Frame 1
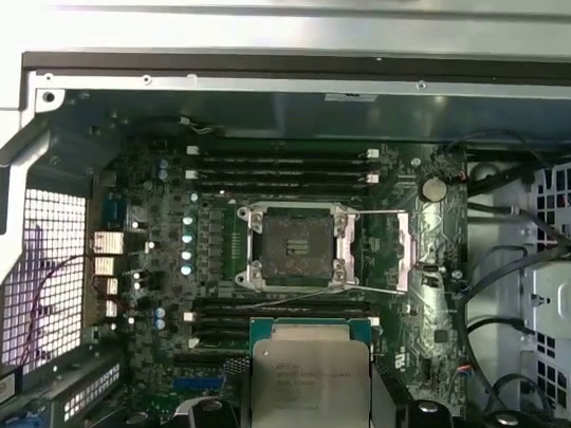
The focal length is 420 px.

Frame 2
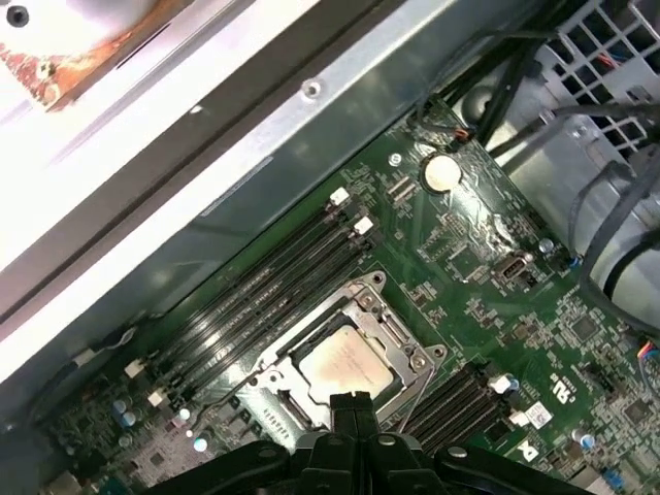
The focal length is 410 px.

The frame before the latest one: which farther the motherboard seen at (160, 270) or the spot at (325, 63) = motherboard seen at (160, 270)
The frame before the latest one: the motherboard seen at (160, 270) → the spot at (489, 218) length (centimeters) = 28.8
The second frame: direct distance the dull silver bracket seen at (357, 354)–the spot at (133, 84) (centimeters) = 22.0
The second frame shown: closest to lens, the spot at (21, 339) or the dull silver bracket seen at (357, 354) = spot at (21, 339)
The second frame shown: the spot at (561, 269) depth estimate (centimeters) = 22.7
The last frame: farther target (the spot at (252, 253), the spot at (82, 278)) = spot at (252, 253)
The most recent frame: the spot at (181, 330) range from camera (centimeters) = 23.8
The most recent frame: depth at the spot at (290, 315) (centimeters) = 23.6
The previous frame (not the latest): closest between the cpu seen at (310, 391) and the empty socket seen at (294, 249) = cpu
